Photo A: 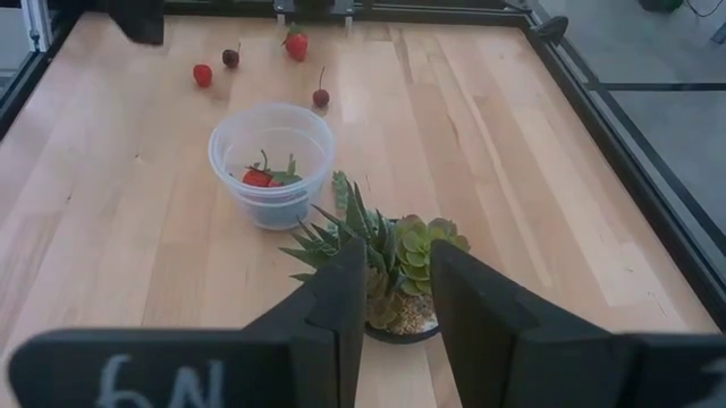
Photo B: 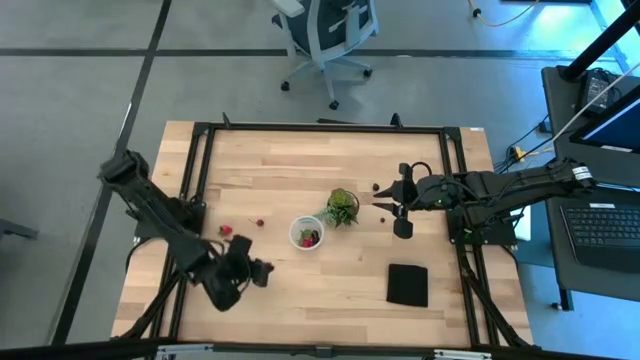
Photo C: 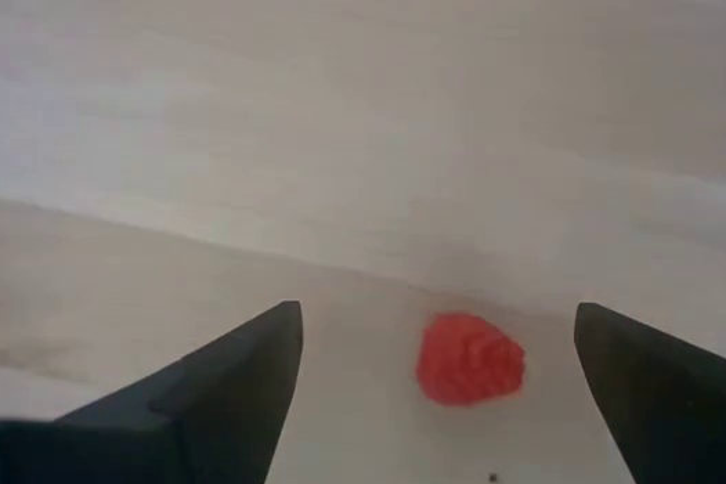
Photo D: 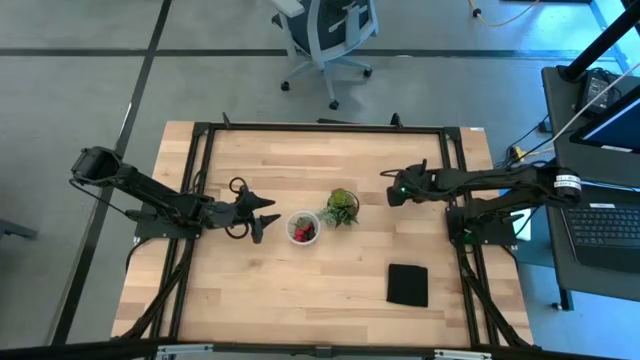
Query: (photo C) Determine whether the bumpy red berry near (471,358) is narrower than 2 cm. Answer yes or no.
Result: no
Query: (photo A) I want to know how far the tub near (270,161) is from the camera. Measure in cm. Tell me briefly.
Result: The camera is 37.7 cm from the tub near (270,161).
